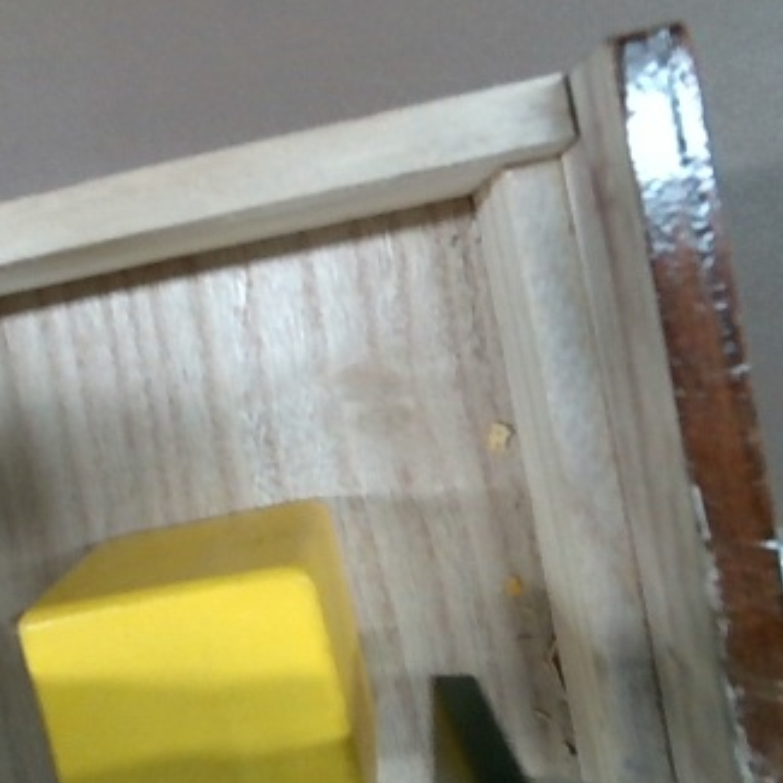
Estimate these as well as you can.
Relative to the gripper's current aim, how far over and up or down is the yellow block @ column 203, row 692?
Answer: Right by 0.1 in / up by 0.5 in
